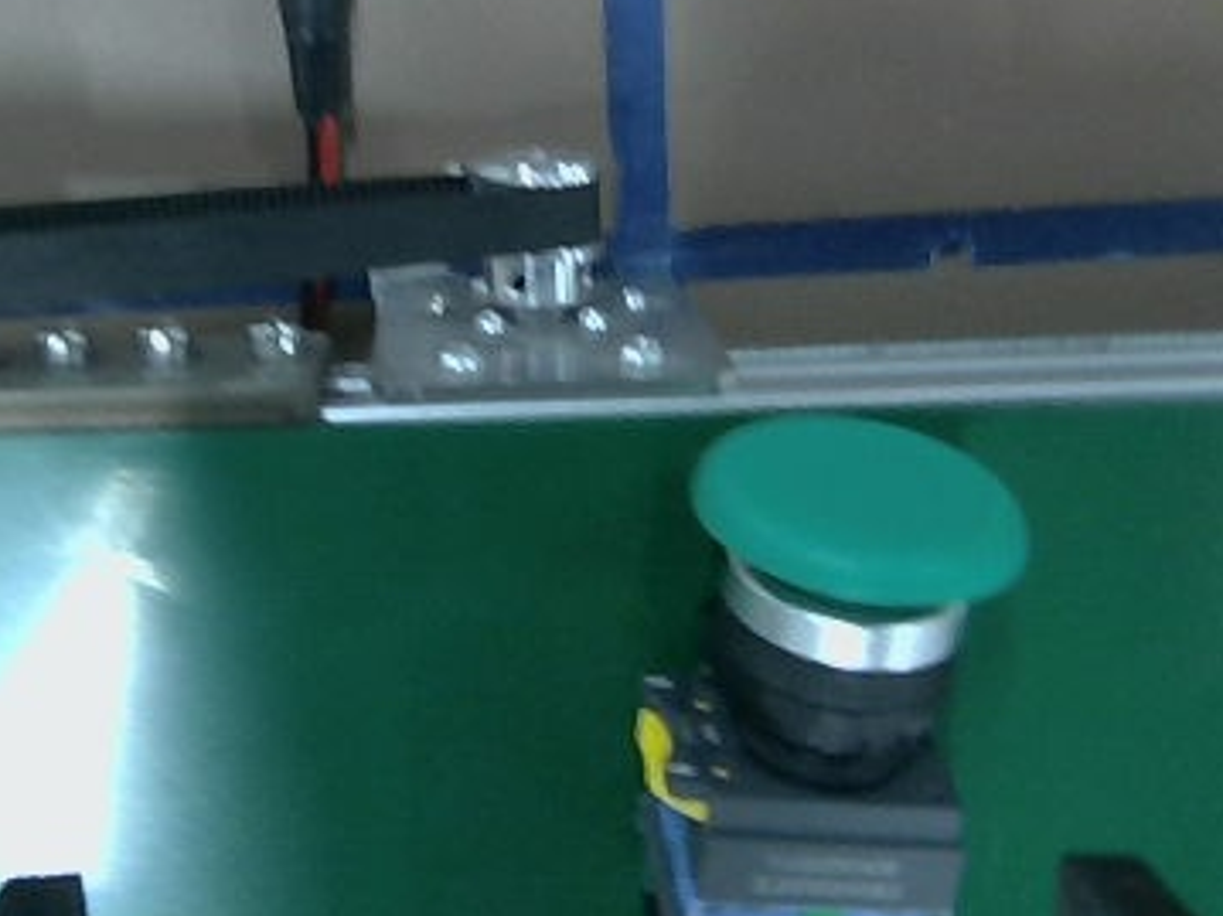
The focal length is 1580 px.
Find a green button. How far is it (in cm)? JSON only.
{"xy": [860, 512], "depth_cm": 20.0}
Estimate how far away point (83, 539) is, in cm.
21.1
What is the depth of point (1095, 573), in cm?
21.2
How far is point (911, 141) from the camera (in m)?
0.271
